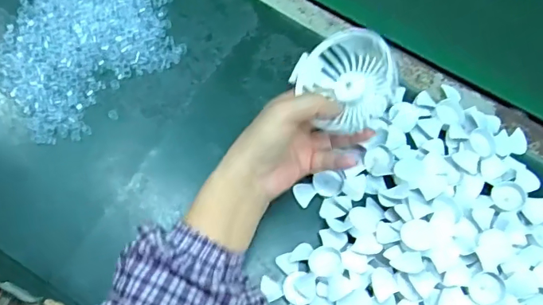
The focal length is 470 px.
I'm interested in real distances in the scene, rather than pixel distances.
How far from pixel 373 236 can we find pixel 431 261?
5.6 cm

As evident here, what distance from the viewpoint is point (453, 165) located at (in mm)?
481

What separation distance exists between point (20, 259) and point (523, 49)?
116.7cm

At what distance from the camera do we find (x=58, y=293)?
448 millimetres

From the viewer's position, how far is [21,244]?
46.9 cm

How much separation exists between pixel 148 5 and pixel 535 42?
955 millimetres

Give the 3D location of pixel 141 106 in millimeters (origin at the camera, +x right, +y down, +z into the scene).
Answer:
(-142, -50, 510)

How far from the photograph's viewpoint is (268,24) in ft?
1.82

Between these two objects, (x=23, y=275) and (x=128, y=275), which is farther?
(x=23, y=275)

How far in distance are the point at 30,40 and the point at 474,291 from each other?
1.733 ft

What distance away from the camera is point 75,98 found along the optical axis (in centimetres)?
51.2

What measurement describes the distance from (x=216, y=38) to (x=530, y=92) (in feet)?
3.22

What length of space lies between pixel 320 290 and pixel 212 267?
12.2 cm

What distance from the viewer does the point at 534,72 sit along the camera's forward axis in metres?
1.17

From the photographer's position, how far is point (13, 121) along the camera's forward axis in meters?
0.50

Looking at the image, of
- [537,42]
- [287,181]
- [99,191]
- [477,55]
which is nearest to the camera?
[287,181]

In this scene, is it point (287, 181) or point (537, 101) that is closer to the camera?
point (287, 181)

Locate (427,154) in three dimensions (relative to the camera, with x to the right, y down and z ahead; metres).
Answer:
(0.158, 0.003, 0.478)

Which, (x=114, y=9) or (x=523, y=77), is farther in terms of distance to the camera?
(x=523, y=77)

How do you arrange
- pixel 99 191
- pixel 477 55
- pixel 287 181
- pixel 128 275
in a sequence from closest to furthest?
pixel 128 275, pixel 287 181, pixel 99 191, pixel 477 55

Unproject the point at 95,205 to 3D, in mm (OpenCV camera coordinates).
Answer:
(-186, 56, 490)

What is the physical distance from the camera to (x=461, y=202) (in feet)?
1.52

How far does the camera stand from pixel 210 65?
0.53 metres
